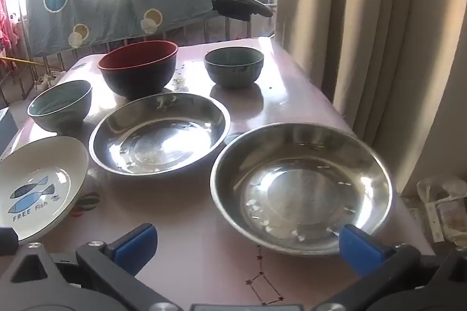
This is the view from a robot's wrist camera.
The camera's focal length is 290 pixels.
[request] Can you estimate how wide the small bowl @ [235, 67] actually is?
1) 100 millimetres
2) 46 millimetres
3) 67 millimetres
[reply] 1
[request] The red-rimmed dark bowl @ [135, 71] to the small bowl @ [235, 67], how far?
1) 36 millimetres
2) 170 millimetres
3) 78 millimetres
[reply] 2
